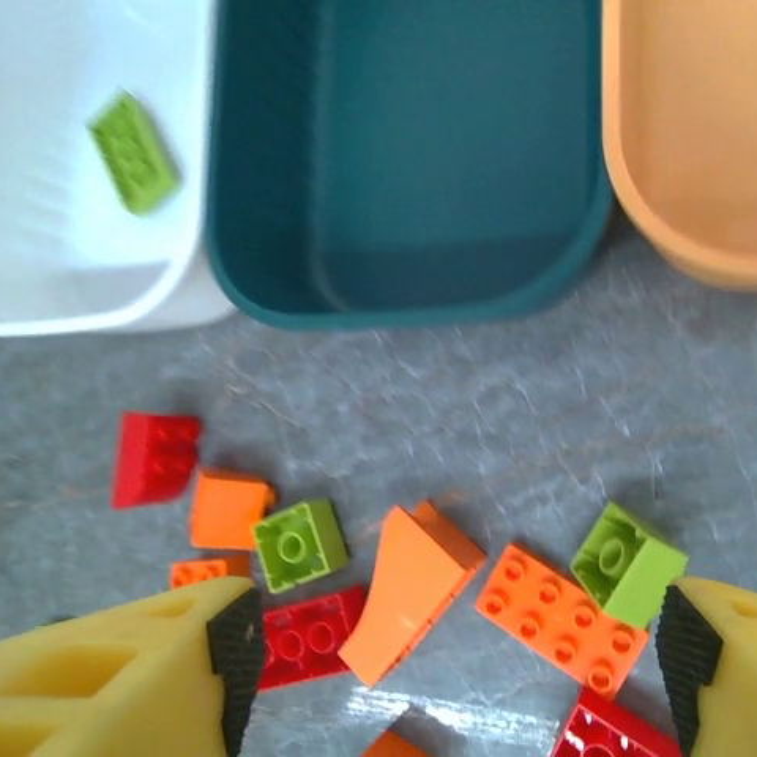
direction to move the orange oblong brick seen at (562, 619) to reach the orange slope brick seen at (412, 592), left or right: left
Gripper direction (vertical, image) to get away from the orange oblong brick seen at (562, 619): up.
